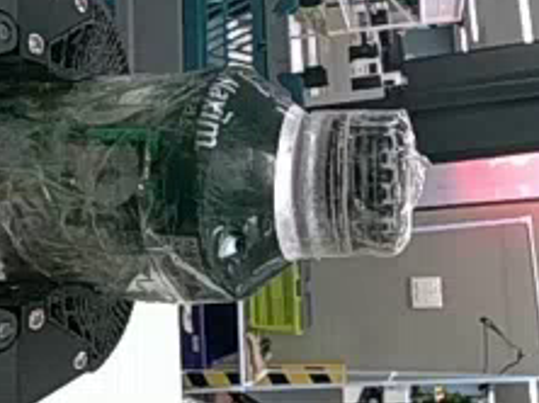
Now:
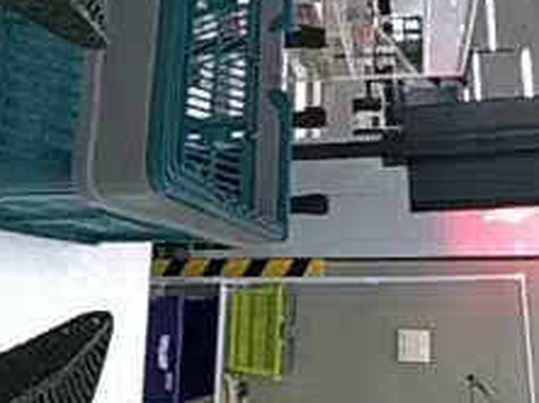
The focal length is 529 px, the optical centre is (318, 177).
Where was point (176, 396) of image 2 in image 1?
[203, 357]
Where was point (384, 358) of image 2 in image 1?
[399, 306]
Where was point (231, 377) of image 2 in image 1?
[254, 335]
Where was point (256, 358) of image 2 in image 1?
[276, 315]
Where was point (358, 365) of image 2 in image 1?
[374, 314]
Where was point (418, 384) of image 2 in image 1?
[433, 328]
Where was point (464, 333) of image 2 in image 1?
[475, 278]
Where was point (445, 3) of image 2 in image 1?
out of view
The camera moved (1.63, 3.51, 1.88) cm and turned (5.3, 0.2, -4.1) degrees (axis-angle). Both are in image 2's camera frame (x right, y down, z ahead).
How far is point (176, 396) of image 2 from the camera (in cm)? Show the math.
Match in image 1: (203, 357)
Lens distortion: small
Corrected for the turn = (203, 357) rotated by (-5.3, -0.2, 4.1) degrees = (182, 404)
Shift in y = 404 - 396 = 8 px, too small to triangulate
Depth ≈ 173.4 cm
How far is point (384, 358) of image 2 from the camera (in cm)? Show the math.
Match in image 1: (399, 306)
Lens distortion: small
Corrected for the turn = (399, 306) rotated by (-5.3, -0.2, 4.1) degrees = (388, 365)
Shift in y = 365 - 358 = 7 px, too small to triangulate
Depth ≈ 215.5 cm
